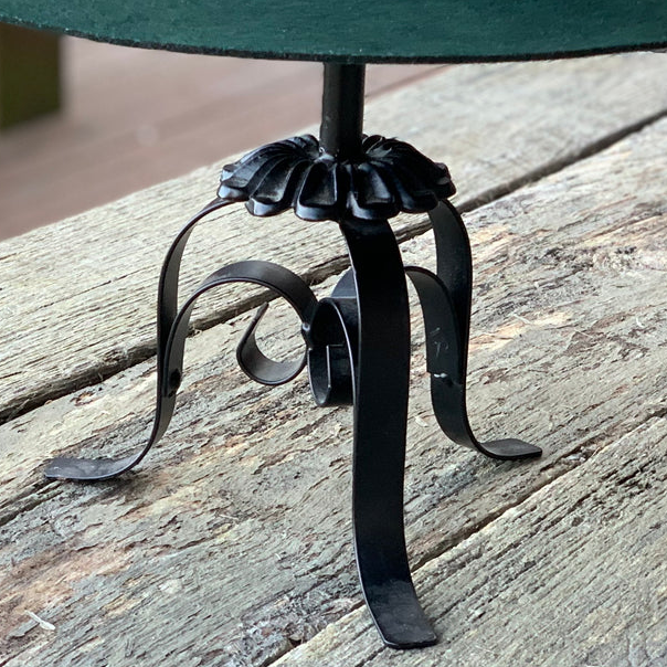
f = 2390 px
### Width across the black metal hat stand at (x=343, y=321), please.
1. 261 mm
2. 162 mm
2

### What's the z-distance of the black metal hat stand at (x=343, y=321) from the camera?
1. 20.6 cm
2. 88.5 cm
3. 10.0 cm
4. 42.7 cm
2

